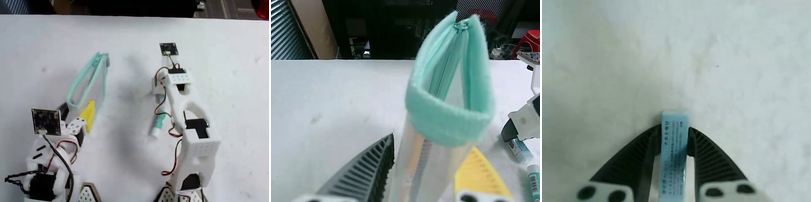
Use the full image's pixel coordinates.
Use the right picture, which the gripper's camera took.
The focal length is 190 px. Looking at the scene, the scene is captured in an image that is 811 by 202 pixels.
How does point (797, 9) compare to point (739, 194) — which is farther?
point (797, 9)

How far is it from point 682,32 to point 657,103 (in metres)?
0.05

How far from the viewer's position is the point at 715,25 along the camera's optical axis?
12.3cm

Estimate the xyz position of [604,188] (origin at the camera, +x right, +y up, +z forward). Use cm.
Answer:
(-3.0, -3.5, 7.6)

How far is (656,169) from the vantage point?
5.19 inches

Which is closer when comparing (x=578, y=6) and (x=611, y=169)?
(x=611, y=169)

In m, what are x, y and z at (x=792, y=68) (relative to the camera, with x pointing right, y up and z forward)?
(0.073, 0.021, 0.125)

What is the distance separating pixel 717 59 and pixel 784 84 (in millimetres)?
47

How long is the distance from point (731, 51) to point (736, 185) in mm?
82

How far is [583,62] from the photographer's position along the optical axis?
12.8 centimetres

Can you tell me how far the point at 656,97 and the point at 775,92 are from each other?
0.08m

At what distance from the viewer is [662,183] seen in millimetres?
122

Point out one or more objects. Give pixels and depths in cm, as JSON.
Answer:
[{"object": "small blue eraser", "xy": [674, 156], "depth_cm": 12.0}]

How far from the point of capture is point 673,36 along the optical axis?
124 mm

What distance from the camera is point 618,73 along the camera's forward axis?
0.421 ft

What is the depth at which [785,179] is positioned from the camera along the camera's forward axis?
0.13 m

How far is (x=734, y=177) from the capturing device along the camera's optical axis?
86mm

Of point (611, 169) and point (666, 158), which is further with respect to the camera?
point (666, 158)
